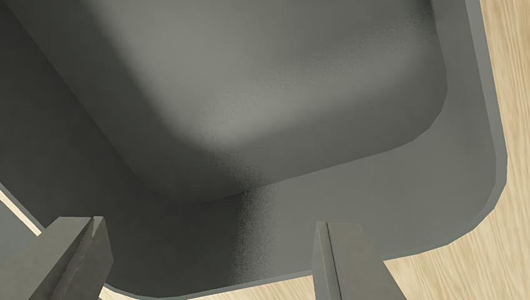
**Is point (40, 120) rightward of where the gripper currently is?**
No.

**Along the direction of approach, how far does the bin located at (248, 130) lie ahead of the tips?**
About 148 mm.

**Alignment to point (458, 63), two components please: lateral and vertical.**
Right by 90 mm / up by 11 mm.

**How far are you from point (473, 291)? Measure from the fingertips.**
About 282 mm.

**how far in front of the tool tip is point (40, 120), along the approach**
About 125 mm.

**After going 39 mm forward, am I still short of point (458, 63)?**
Yes.

